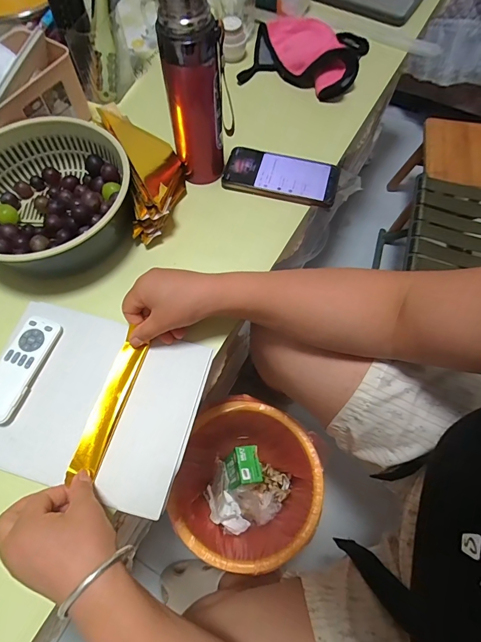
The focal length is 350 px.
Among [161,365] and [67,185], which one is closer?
[161,365]

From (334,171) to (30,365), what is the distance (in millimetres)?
479

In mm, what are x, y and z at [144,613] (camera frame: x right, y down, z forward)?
(-74, 225, 258)

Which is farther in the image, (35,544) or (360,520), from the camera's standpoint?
(360,520)

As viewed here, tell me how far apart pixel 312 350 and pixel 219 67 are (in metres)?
0.341

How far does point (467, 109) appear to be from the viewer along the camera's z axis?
120.2cm

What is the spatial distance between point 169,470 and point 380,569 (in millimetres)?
290

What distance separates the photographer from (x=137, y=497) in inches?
13.78

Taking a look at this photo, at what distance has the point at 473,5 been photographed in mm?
1002

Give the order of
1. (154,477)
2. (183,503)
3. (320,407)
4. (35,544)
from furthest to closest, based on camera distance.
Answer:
1. (183,503)
2. (320,407)
3. (154,477)
4. (35,544)

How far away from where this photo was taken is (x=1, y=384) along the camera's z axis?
0.376m

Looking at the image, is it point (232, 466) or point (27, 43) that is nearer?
point (27, 43)

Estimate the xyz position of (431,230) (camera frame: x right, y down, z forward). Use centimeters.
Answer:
(41.7, -19.7, 78.2)

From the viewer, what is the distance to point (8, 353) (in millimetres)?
392

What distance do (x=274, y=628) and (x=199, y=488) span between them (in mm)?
336

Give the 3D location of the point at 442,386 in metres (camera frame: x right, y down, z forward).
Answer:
(0.240, 0.079, 0.422)

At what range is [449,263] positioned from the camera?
2.456 feet

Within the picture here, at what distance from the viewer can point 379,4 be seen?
2.240 ft

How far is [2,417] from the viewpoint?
1.194 feet

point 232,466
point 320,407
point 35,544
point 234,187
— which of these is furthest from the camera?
point 232,466

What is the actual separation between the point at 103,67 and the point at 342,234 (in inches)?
31.59

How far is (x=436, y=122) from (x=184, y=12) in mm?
837

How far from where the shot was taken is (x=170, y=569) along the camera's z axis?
2.331 ft
